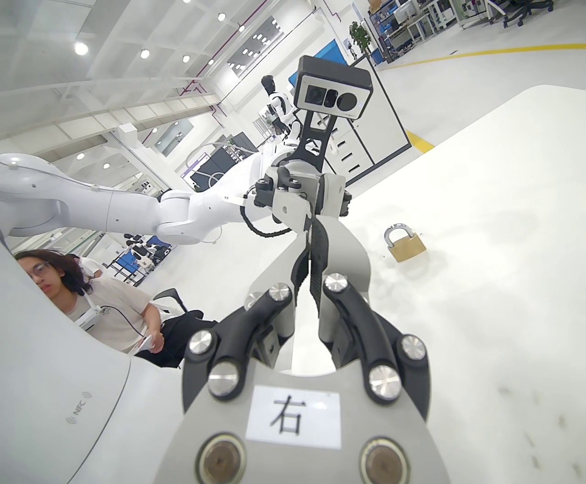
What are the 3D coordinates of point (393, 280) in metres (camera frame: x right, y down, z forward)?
(0.143, 0.068, 0.308)

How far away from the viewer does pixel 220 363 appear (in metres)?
0.062

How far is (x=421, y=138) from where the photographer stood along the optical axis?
1.957 m

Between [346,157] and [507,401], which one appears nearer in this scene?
[507,401]

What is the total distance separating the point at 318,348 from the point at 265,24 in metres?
6.771

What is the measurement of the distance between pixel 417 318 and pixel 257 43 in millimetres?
6667

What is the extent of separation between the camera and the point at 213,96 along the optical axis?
545.3cm

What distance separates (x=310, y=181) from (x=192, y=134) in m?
6.112

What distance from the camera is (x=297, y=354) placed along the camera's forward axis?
334 millimetres

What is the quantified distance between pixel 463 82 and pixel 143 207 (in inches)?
122.98

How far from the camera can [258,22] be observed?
15.842 ft

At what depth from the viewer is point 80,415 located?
0.795 ft

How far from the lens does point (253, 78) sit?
17.098 ft

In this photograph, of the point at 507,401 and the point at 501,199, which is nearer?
the point at 507,401

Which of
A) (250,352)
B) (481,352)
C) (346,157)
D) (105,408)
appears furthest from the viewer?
(346,157)

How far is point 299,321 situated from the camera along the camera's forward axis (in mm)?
382

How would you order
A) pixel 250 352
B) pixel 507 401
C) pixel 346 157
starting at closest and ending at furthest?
pixel 250 352, pixel 507 401, pixel 346 157

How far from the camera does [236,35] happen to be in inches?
194.38

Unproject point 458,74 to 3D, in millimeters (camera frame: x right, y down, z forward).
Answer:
(1928, -1827, 2388)

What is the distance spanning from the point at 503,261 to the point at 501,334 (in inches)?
3.23

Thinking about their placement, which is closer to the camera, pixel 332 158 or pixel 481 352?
pixel 481 352

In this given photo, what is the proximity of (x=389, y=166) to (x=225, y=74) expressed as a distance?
5334mm

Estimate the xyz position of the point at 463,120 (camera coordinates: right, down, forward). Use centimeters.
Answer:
(139.7, -90.5, 170.7)
